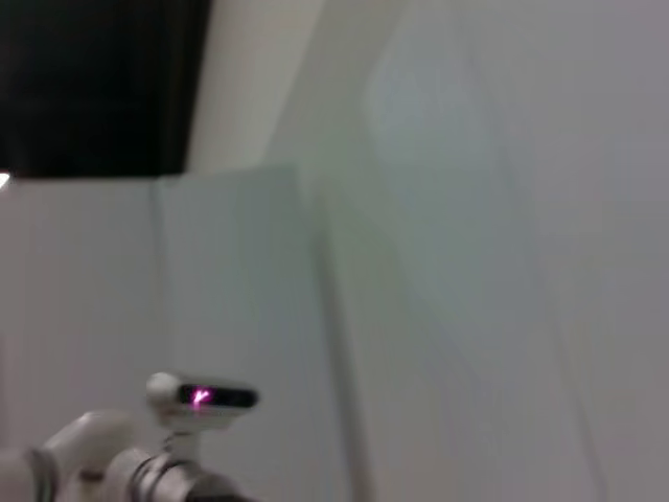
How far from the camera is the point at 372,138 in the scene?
1.043 meters

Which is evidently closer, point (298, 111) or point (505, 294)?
point (505, 294)

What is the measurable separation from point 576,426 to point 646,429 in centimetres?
9.4

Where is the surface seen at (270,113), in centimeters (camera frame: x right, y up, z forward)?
(-17.3, 33.6, 153.1)

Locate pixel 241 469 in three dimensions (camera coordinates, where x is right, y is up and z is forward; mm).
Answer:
(-177, -384, 1130)

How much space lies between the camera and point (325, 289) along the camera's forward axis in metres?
1.285

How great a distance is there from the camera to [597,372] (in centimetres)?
63.5

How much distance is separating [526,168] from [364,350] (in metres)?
0.552

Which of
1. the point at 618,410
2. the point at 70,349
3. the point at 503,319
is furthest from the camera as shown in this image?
the point at 70,349

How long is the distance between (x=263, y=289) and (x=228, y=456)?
0.318 metres

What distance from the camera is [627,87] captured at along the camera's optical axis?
0.569 metres

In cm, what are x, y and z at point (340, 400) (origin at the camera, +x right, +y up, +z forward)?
(-0.3, -28.1, 120.8)

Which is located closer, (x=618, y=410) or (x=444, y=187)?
(x=618, y=410)

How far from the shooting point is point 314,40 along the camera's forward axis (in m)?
1.230

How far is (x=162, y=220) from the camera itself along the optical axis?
129.2 cm

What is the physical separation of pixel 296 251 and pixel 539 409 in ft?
2.208

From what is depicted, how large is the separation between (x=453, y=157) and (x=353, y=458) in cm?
62.6

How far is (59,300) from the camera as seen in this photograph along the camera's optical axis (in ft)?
4.021

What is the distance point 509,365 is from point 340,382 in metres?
0.511

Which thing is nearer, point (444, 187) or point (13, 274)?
point (444, 187)

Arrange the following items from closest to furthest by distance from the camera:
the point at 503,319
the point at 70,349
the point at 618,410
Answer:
the point at 618,410
the point at 503,319
the point at 70,349

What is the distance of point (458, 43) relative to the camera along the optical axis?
31.19 inches

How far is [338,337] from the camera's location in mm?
1245
